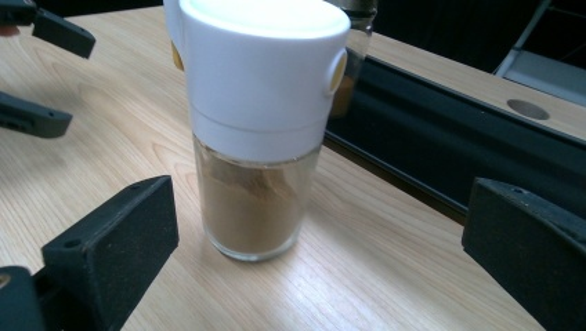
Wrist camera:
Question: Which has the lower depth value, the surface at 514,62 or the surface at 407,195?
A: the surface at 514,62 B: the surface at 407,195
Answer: B: the surface at 407,195

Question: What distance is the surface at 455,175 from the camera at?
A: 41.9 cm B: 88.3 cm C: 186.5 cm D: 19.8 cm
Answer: D: 19.8 cm

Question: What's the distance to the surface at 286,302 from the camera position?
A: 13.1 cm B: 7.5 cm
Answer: A: 13.1 cm

